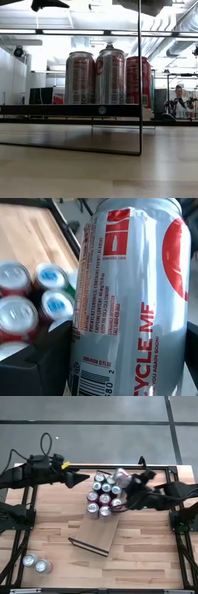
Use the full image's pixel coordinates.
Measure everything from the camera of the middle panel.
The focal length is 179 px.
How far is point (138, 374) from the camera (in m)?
0.07
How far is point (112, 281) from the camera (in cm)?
7.7
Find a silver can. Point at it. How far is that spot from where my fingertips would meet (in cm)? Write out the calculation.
Where the fingertips would meet: at (131, 327), depth: about 10.9 cm
Silver can: at (132, 297), depth: about 7.5 cm
Ahead = object depth - fingertip depth = 7.5 - 10.9 = -3.4 cm
Right of the fingertips: about -0.3 cm
Down from the fingertips: about -1.9 cm
Distance = sqrt(ahead^2 + right^2 + down^2) = sqrt((-3.4)^2 + (-0.3)^2 + (-1.9)^2) = 3.9 cm
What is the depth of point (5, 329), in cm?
23.0
